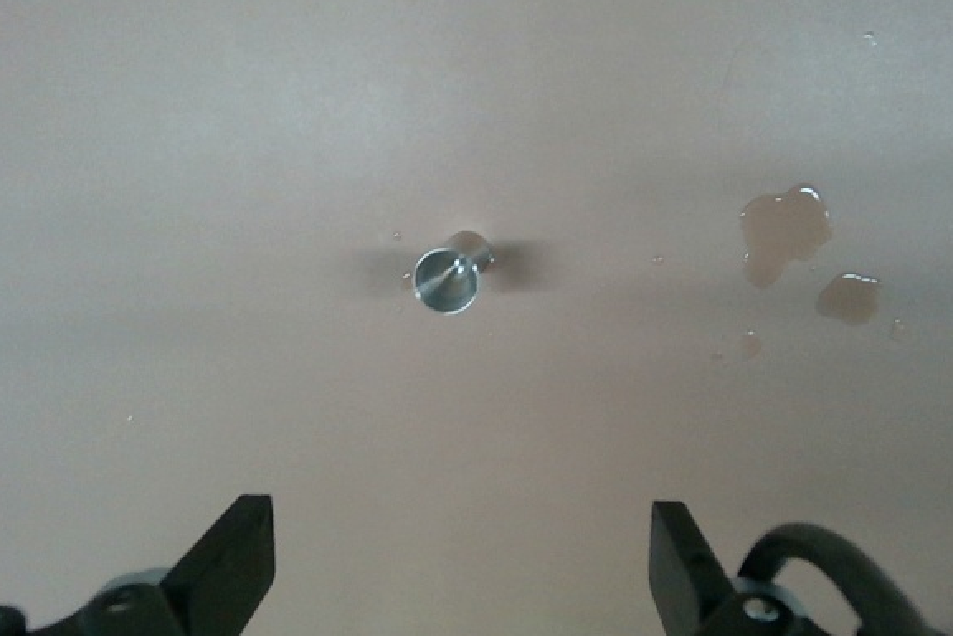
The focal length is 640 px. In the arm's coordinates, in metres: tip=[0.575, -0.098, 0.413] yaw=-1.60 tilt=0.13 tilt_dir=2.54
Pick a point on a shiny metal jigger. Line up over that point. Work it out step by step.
Shiny metal jigger: pixel (448, 273)
Going straight down, the gripper lands at: (523, 266)
Gap right in the image ≈ -0.051 m
Gap up in the image ≈ 0.014 m
Image right, in the arm's axes = (cos(yaw), sin(yaw)) = (cos(-1.60), sin(-1.60)) = (-0.029, -1.000)
Image up, in the arm's axes = (-sin(yaw), cos(yaw)) = (1.000, -0.029)
Move = gap right · image right + gap up · image up = -0.051 · (-0.029, -1.000) + 0.014 · (1.000, -0.029) = (0.015, 0.051) m
Goal = tip + move = (0.575, -0.098) + (0.015, 0.051) = (0.590, -0.047) m
Distance to move = √(0.015² + 0.051²) = 0.053 m
Lined up before the move (within 0.02 m)? 0.053 ≥ 0.02, so no
